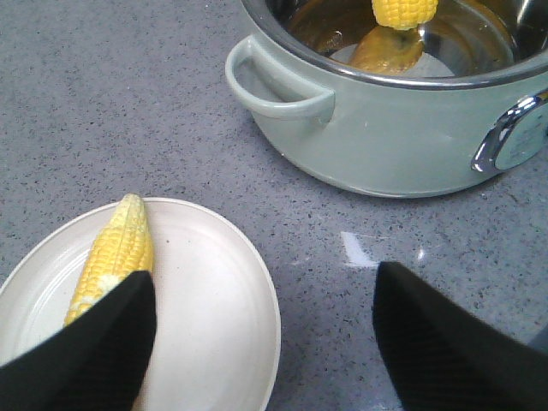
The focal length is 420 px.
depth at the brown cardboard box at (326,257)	brown cardboard box not visible
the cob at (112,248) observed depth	27 centimeters
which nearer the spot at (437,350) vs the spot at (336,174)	the spot at (437,350)
